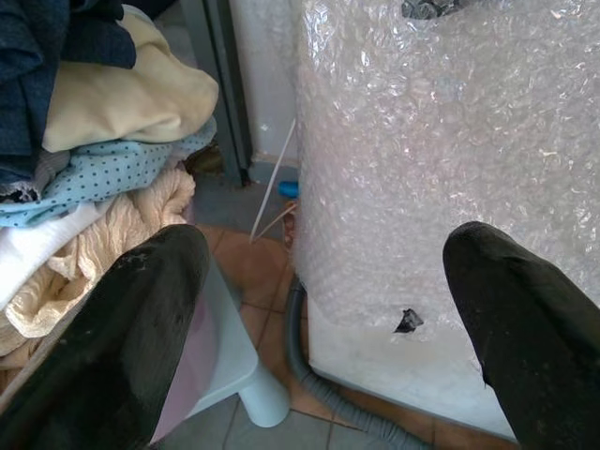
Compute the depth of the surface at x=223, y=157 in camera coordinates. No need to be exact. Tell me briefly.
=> It's roughly 103 centimetres from the lens.
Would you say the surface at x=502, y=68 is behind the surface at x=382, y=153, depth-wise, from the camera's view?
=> No.
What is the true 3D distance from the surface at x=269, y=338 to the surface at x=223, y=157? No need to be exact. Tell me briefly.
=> My estimate is 49 centimetres.
